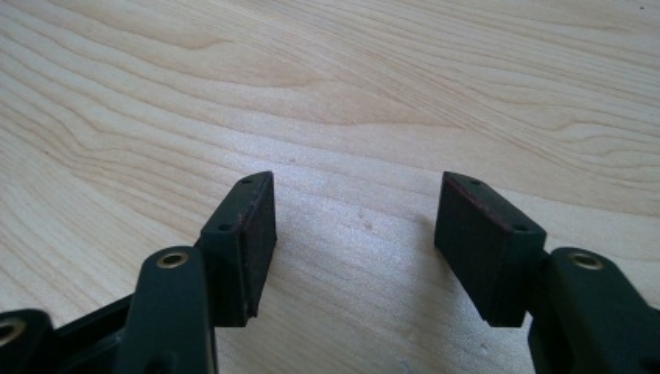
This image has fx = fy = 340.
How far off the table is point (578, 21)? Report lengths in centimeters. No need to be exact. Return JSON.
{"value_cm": 0}

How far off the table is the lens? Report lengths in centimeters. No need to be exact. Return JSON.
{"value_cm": 10}

